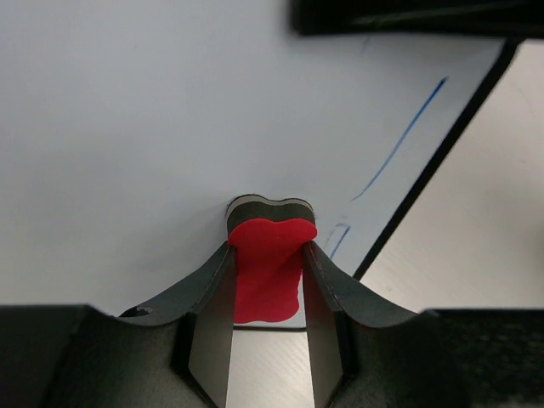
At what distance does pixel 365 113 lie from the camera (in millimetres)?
117

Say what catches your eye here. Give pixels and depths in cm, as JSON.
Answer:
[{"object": "board", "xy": [136, 127], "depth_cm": 11.2}, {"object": "red bone-shaped eraser", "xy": [268, 268], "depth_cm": 15.2}]

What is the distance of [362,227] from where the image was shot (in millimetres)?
162

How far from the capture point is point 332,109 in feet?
0.378

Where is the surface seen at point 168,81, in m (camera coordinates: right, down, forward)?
(-0.033, -0.040, 0.103)

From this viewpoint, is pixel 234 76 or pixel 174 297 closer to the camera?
pixel 174 297

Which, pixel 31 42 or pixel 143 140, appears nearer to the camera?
pixel 31 42

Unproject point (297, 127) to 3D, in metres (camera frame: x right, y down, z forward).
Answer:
(0.009, -0.030, 0.120)

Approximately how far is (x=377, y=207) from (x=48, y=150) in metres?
0.132

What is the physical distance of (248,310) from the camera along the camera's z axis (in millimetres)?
165

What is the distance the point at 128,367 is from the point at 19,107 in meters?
0.097

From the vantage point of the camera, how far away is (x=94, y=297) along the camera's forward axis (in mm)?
162

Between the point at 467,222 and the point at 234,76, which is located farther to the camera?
the point at 467,222

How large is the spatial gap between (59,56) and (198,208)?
7.0 cm

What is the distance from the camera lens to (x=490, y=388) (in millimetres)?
29

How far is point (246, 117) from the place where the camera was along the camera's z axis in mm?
115

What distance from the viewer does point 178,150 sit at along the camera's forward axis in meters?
0.120

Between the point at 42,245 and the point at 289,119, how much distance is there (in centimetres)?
11.3
